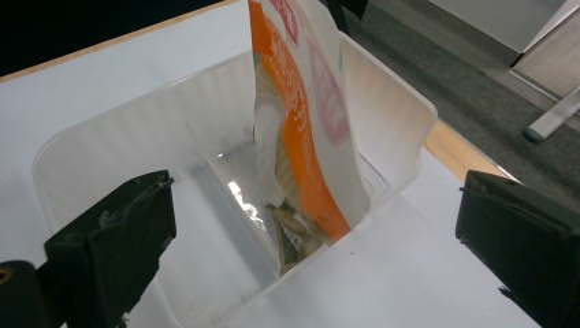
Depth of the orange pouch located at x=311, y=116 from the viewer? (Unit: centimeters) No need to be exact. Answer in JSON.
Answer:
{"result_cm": 13}
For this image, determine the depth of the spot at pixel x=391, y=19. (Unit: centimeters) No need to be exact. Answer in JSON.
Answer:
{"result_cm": 146}
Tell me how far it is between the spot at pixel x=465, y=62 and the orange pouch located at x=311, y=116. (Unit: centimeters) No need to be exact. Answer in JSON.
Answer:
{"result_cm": 149}
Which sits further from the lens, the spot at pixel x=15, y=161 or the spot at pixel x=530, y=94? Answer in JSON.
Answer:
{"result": "spot at pixel x=530, y=94"}
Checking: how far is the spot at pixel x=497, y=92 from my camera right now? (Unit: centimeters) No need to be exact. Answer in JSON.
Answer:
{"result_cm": 124}
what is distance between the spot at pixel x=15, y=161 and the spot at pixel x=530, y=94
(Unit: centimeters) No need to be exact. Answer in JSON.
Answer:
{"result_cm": 161}
